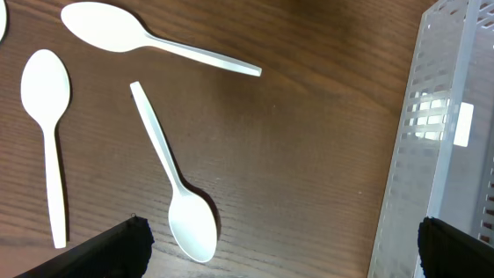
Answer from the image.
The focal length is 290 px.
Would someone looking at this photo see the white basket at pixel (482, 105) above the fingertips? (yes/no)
yes
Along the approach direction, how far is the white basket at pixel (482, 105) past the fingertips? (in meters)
0.214
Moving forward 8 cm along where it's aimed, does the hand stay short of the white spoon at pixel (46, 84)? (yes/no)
yes
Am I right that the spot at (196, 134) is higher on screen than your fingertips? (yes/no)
yes
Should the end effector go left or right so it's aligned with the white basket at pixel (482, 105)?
right
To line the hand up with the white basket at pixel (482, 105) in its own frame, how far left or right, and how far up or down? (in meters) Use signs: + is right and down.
0.215, 0.034
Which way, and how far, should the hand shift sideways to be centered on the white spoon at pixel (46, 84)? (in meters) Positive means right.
-0.203
